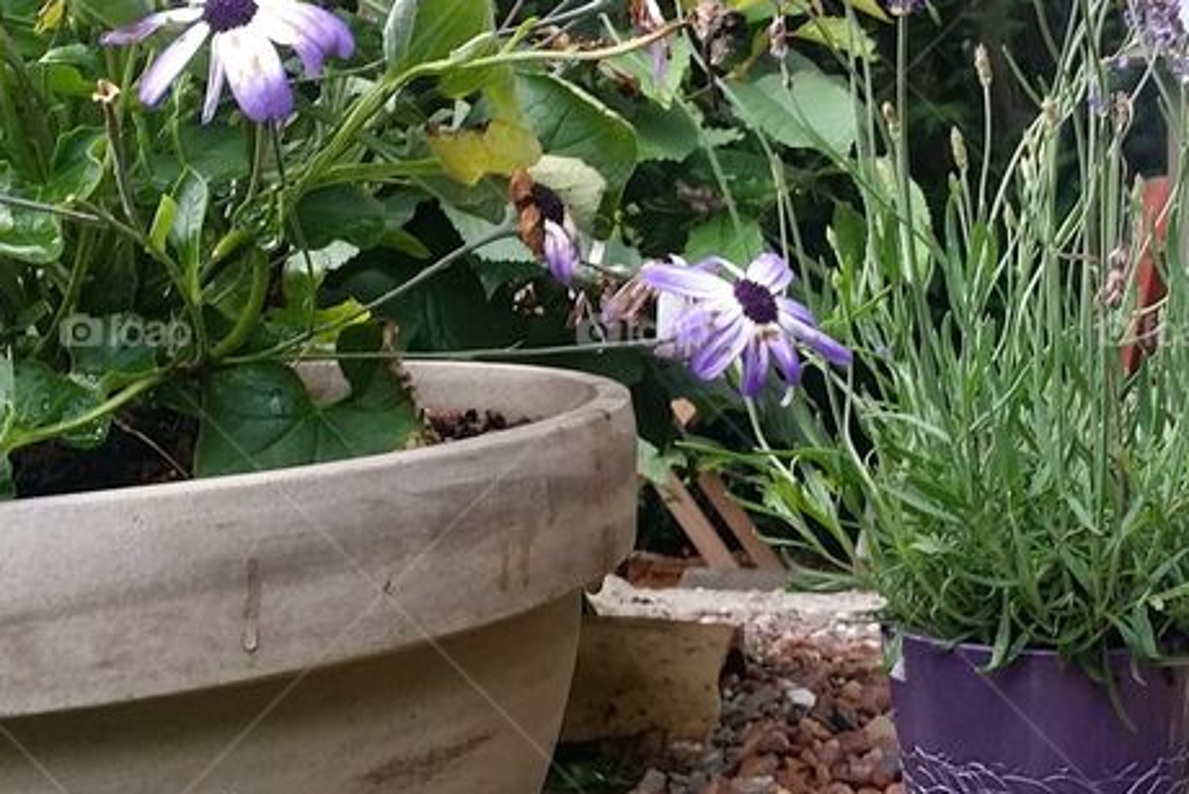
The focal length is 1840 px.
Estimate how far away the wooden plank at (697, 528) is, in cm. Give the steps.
Edges: (663, 478), (726, 571)
True size ≈ 22.8 cm
Size in pixels = sqrt((726 - 663)^2 + (571 - 478)^2) = 112 px
Depth = focal length * true size / size in pixels = 1840 * 22.8 / 112 = 374.6 cm
